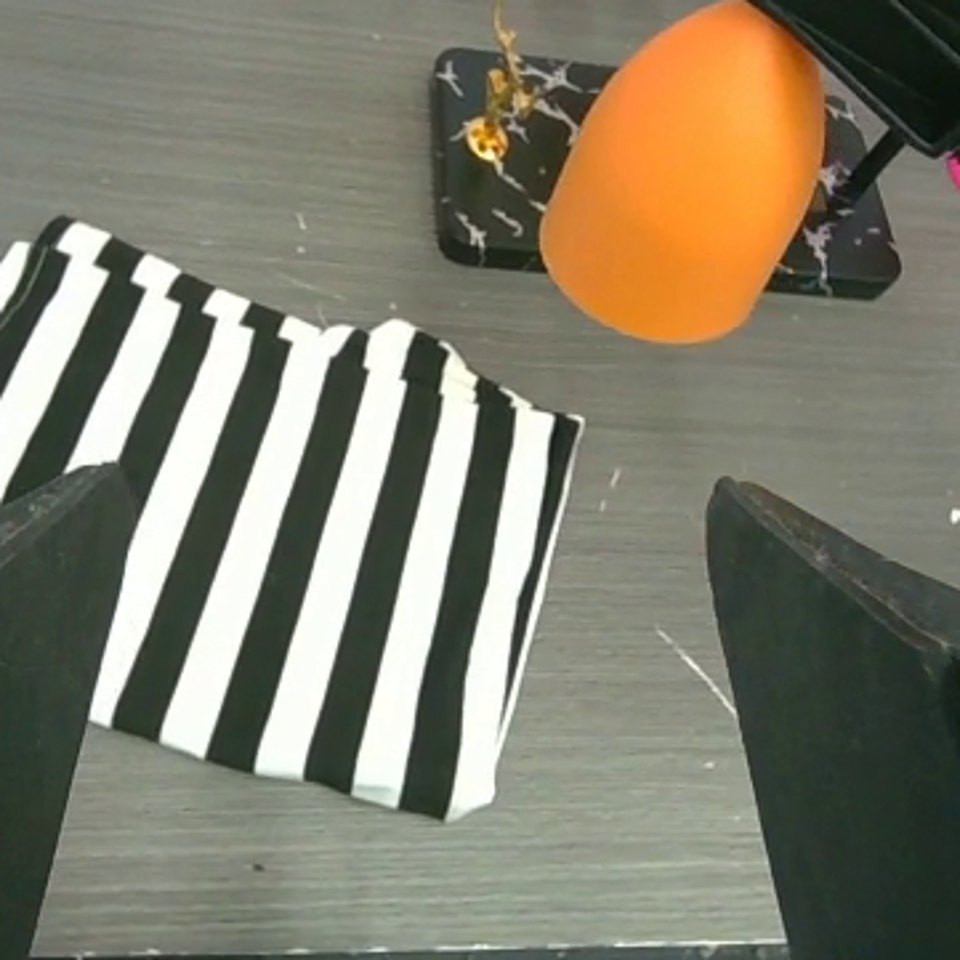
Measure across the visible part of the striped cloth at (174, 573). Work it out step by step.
Actual size ≈ 20.0 cm
Opposite edges: (126, 729), (257, 308)
Size in pixels = √((257 - 126)² + (729 - 308)²) = 441 px
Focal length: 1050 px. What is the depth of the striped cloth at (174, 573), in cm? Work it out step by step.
Depth = focal length × actual size / size in pixels = 1050 × 20.0 / 441 = 47.6 cm
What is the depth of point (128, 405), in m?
0.46
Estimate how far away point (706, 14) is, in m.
0.30
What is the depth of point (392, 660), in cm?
42.8
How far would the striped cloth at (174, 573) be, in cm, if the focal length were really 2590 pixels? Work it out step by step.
Depth = focal length × actual size / size in pixels = 2590 × 20.0 / 441 = 117.5 cm
